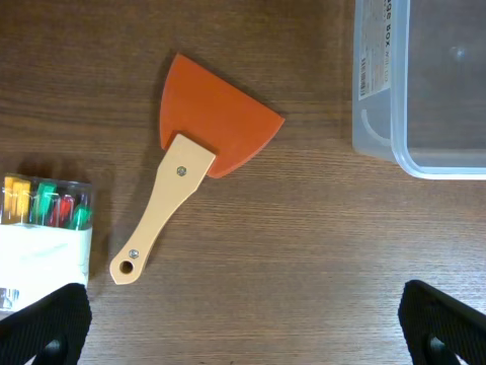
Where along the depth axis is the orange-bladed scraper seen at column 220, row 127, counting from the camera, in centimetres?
Roughly 25.6 cm.
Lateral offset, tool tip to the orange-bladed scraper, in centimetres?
Roughly 2.0 cm left.
